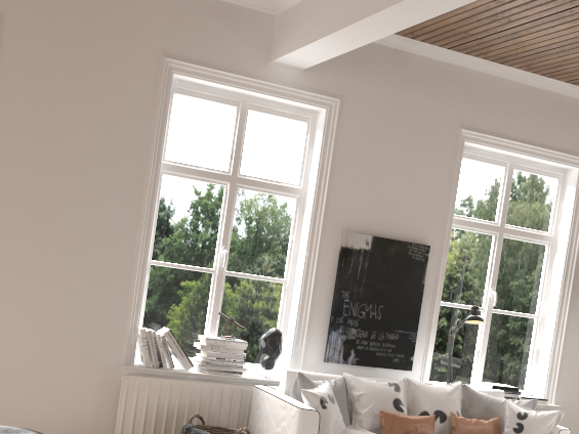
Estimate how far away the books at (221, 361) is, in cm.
602.4
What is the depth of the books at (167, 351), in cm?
585.0
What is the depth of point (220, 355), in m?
6.01
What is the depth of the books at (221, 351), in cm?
602.6
